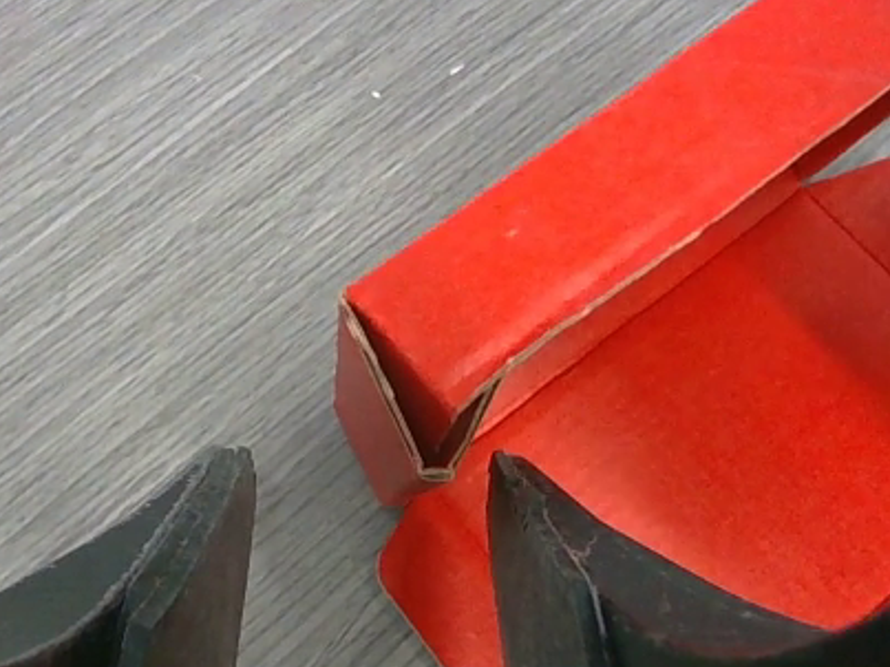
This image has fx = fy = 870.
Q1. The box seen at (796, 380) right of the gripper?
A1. Yes

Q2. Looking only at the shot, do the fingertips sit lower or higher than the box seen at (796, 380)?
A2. Lower

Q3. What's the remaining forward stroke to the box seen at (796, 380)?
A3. 3.9 cm

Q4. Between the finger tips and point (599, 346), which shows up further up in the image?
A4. Point (599, 346)

